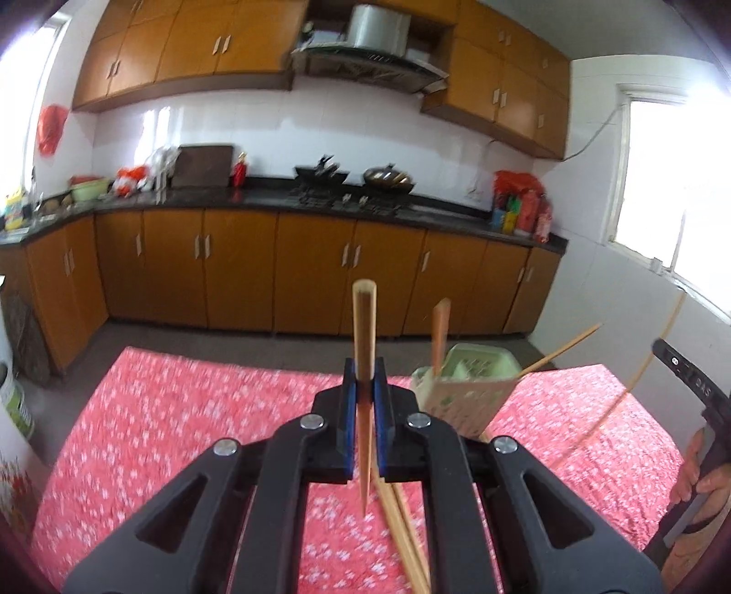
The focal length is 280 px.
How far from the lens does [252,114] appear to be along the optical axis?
1419mm

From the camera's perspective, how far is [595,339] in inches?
54.57

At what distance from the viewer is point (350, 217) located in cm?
130.6

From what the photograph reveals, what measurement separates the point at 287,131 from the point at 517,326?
83.65 inches

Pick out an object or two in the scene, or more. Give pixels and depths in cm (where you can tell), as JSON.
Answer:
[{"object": "pale green utensil basket", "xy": [462, 389], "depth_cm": 29.2}, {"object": "wooden chopstick", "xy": [364, 329], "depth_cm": 9.4}, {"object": "window", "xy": [676, 183]}, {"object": "red flowered cloth", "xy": [183, 411], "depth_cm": 31.4}, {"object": "counter", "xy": [324, 207], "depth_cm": 127.7}]

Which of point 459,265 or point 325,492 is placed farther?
point 459,265

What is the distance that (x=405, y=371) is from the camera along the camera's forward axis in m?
1.459

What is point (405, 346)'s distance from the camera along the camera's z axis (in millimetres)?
1687

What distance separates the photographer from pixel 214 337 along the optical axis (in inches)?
56.08

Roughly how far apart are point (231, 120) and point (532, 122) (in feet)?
6.658

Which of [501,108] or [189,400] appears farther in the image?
[501,108]

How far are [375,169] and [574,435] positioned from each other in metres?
1.521

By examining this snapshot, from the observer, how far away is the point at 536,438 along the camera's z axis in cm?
37.3

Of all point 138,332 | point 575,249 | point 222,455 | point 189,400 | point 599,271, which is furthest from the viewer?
point 575,249

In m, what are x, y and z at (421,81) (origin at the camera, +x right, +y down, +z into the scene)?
(0.333, -1.281, 1.272)

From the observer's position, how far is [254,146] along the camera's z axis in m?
1.518

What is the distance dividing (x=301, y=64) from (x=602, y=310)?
238.7 centimetres

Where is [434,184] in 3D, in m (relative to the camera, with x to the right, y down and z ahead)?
(0.505, -0.821, 1.864)
